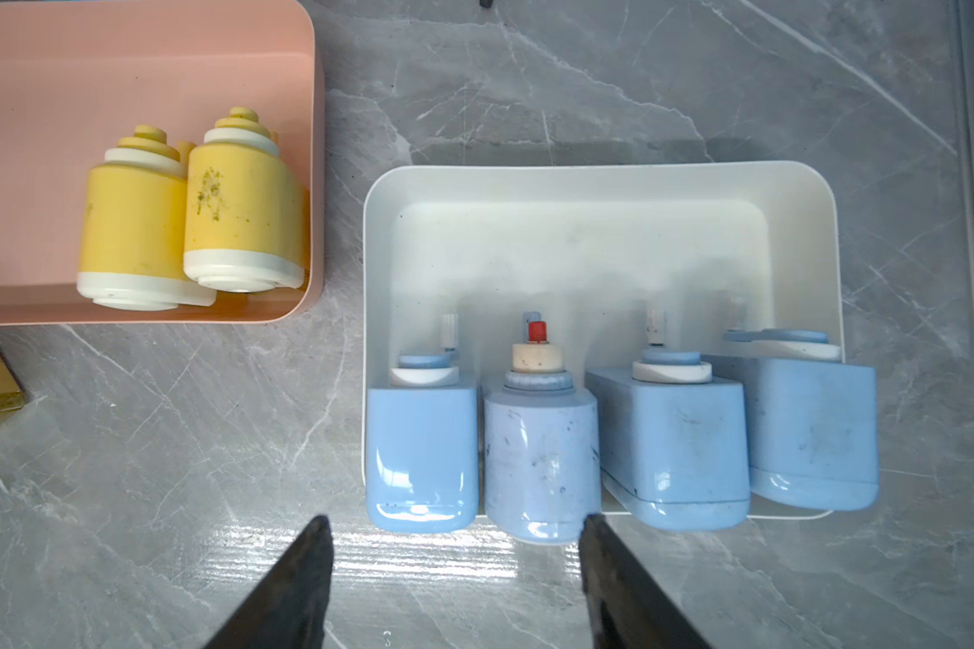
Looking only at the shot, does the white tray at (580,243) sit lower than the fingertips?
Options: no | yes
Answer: no
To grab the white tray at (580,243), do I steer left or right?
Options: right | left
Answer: right
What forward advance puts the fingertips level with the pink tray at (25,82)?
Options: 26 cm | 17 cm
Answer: 26 cm
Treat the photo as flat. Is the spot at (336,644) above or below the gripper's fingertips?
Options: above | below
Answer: below
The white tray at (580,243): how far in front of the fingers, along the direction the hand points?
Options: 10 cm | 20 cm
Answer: 20 cm
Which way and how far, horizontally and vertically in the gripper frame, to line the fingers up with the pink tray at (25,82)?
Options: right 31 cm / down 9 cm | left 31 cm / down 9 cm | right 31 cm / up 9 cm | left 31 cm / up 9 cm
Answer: left 31 cm / up 9 cm
